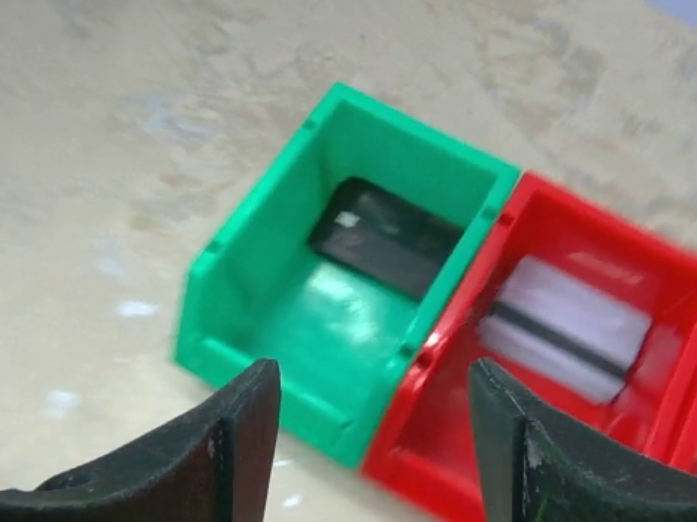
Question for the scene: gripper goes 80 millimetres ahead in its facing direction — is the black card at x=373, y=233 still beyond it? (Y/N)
Y
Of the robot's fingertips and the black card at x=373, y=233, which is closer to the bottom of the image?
the robot's fingertips
